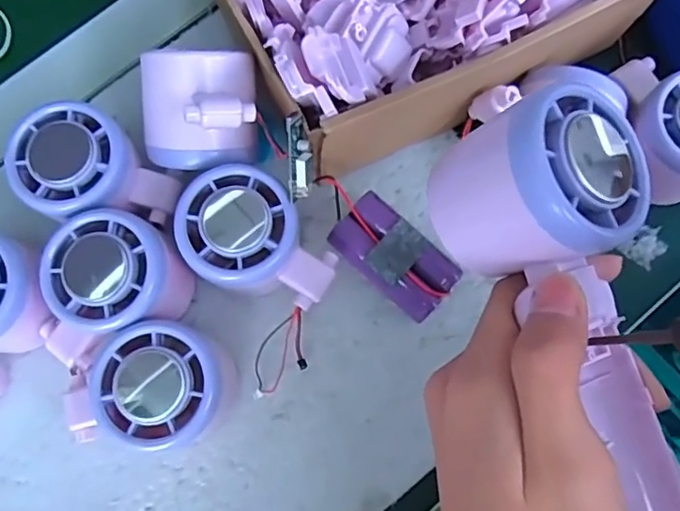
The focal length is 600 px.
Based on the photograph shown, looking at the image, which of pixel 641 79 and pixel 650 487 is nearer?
pixel 650 487

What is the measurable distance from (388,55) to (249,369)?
0.559 feet

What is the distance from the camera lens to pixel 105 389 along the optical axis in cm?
25.7

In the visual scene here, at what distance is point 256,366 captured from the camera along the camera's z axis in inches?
12.00

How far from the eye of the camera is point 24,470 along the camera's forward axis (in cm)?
30.0

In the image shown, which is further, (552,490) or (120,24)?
(120,24)

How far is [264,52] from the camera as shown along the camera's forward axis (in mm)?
276

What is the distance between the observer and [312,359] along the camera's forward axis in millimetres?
304

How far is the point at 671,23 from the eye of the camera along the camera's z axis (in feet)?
1.065

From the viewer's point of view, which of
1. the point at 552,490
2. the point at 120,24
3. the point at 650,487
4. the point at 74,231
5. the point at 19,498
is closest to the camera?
the point at 552,490

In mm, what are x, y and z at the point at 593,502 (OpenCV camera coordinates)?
(71, 69, 166)

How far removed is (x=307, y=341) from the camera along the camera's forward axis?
0.306 meters

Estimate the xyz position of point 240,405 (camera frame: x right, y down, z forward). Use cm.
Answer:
(-5.1, 7.6, 30.4)

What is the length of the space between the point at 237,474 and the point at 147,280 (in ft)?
0.359

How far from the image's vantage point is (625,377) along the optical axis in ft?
0.693

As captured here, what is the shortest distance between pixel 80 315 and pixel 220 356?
2.86 inches

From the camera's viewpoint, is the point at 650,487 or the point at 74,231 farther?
the point at 74,231

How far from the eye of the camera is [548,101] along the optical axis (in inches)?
7.22

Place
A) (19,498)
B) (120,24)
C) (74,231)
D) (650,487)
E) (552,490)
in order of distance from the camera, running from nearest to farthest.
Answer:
(552,490), (650,487), (74,231), (19,498), (120,24)

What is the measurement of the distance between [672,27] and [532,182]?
0.219 metres

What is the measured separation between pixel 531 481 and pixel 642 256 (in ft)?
0.652

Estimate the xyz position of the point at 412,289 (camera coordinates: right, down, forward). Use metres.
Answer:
(0.037, 0.017, 0.302)

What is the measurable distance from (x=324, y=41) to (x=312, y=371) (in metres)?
0.160
